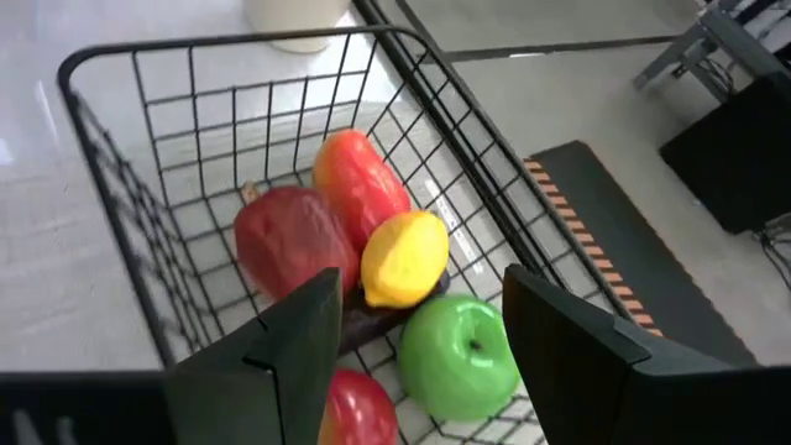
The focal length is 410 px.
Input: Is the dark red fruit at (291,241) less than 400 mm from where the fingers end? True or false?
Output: True.
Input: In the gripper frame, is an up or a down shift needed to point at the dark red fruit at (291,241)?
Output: Down.
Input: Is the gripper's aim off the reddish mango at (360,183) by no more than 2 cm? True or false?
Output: False.
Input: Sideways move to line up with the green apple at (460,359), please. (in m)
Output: 0.028 m right.
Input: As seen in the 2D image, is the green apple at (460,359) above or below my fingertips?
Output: Below.
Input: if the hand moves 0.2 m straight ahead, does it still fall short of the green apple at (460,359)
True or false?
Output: False.
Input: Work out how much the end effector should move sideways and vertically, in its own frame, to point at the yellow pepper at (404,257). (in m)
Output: 0.004 m left / 0.051 m down.
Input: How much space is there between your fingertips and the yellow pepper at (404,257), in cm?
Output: 13.7 cm.
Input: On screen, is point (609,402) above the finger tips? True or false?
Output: False.
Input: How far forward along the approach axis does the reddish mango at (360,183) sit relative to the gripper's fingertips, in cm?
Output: 17.9 cm.
